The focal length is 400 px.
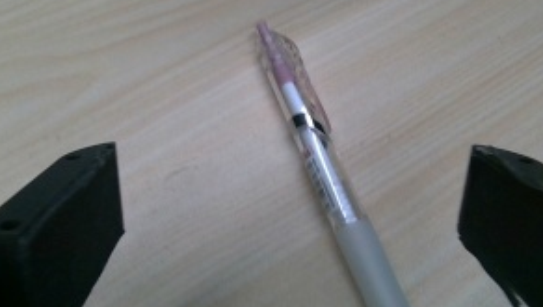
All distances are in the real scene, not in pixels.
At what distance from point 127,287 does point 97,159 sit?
0.176 ft

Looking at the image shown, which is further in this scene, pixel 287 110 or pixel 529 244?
pixel 287 110

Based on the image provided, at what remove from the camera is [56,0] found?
0.19 metres

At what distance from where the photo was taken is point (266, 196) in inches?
5.43

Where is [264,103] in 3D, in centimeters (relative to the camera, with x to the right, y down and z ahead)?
(-0.3, -2.0, 15.9)

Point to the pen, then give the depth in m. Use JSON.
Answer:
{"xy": [330, 190], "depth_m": 0.131}

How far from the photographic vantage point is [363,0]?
0.19m

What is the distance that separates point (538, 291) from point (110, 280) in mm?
108

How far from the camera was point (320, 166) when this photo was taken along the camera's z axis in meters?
0.14

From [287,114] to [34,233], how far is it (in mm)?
102

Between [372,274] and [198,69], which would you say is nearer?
[372,274]

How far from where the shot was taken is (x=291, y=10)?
0.19m

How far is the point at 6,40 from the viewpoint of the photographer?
17.1 cm

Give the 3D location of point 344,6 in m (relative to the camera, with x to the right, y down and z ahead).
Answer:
(0.035, -0.070, 0.192)

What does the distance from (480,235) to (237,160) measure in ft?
0.27

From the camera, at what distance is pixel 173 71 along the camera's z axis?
16.5 centimetres

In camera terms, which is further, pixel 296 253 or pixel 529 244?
pixel 296 253

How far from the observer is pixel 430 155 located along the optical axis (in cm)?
15.0
